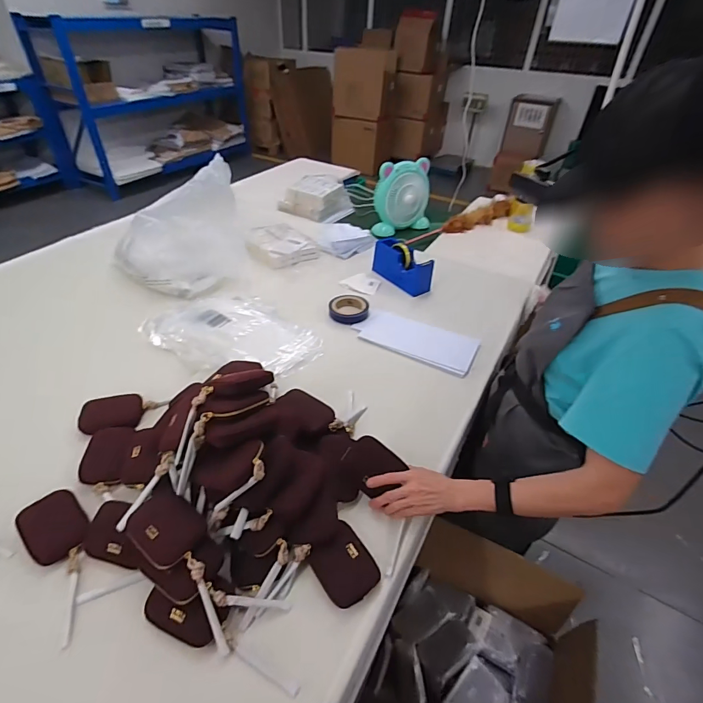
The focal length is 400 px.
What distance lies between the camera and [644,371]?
0.53 metres

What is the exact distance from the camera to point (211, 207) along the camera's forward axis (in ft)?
3.73

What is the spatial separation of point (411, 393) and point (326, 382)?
0.644 feet

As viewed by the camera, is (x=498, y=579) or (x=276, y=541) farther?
(x=498, y=579)

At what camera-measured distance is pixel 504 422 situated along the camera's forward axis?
2.697 feet

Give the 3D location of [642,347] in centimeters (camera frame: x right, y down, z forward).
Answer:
(38.0, -0.6, 53.1)

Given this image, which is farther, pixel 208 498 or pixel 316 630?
pixel 208 498

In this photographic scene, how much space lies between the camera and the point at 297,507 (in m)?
0.63

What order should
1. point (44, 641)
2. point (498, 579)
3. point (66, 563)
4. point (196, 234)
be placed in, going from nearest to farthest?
point (44, 641), point (66, 563), point (498, 579), point (196, 234)

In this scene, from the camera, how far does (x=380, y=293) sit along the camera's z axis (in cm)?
123.3

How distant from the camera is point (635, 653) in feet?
4.25

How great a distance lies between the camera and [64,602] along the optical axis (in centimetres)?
56.3

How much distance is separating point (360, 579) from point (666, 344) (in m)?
0.53

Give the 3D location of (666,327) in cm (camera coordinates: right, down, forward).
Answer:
(39.5, -3.1, 51.2)

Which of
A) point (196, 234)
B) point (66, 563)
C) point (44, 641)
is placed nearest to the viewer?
point (44, 641)

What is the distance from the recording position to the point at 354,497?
70.3 cm

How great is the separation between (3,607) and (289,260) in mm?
1026

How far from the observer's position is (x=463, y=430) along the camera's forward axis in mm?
839

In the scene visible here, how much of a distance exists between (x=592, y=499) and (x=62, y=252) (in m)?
1.59

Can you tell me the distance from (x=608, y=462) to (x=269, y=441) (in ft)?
1.61

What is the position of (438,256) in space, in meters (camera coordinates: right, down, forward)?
(0.320, -0.352, 1.474)

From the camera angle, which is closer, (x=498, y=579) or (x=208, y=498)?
(x=208, y=498)

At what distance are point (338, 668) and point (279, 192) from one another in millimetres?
1898
